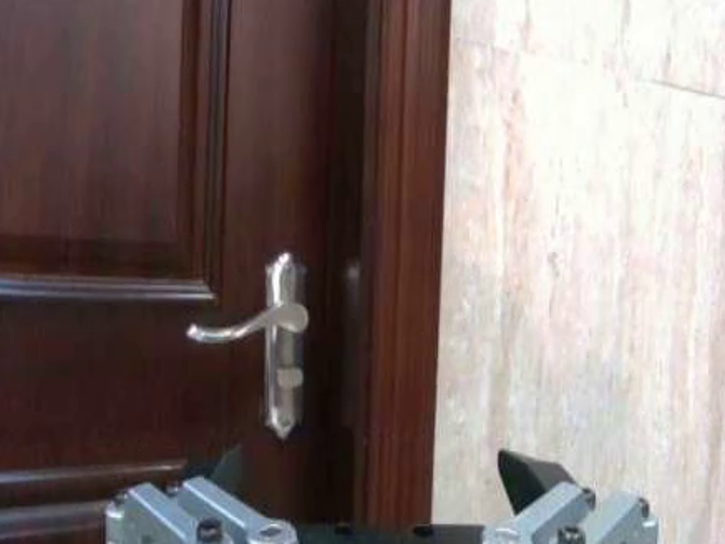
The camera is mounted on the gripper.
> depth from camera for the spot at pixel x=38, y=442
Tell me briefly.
Around 47.7 centimeters.
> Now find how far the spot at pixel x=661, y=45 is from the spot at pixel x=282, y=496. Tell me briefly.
About 56.0 centimeters.
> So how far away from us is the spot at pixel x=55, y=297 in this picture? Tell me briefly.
Roughly 47.9 centimeters from the viewpoint.
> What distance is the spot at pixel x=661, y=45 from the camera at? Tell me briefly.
It's about 61.8 centimeters away.
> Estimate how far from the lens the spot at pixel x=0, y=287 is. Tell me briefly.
46.3 centimeters from the camera.
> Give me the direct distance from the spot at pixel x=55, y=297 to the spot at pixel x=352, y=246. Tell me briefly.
I get 27.4 centimeters.
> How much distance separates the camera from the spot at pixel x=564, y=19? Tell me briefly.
I'd estimate 56.6 centimeters.
